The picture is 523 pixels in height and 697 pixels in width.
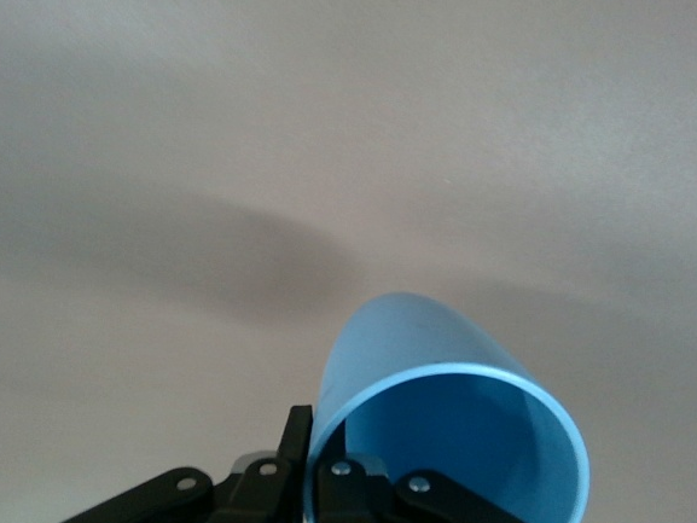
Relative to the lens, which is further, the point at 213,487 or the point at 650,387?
the point at 650,387

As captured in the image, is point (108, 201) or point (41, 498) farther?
point (41, 498)

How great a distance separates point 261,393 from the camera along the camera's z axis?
1.098ft

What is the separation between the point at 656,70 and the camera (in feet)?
0.89

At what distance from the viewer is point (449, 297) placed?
0.31m

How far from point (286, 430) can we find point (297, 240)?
0.565ft

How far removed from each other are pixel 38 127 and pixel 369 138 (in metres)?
0.20

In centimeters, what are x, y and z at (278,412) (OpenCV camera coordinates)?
(-5.1, 11.1, 34.0)

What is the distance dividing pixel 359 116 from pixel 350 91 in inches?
0.59

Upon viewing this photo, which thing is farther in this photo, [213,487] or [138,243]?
[138,243]

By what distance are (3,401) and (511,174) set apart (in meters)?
0.39

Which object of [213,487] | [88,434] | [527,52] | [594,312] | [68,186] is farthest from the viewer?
[88,434]

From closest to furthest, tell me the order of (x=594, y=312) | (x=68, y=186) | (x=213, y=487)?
(x=213, y=487)
(x=68, y=186)
(x=594, y=312)

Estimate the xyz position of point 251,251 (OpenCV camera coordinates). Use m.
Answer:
(-0.063, -0.006, 0.304)

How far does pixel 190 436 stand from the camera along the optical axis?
0.35 m

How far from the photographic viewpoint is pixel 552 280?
0.31 meters

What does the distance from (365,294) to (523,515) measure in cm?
18.5

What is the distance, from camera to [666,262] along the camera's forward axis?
0.30 metres

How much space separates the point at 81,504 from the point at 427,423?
0.32m

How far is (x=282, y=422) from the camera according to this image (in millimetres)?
342

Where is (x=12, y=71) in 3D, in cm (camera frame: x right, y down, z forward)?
(-19.5, -11.0, 27.2)

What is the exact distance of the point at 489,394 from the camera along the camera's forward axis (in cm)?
18.8

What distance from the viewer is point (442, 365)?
0.12 meters
